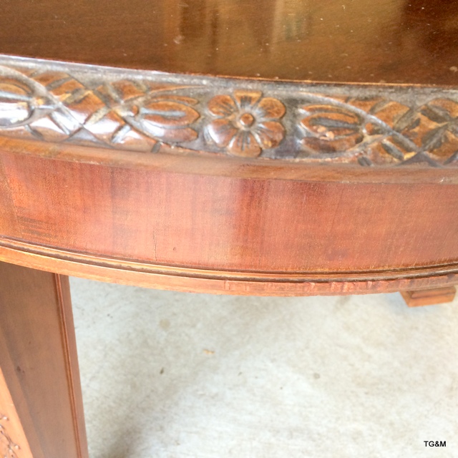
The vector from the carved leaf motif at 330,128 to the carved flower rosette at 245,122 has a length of four centimetres.
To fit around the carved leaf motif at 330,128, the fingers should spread three centimetres.
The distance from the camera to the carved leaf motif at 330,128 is forty-two centimetres.
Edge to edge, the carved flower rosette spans three centimetres.
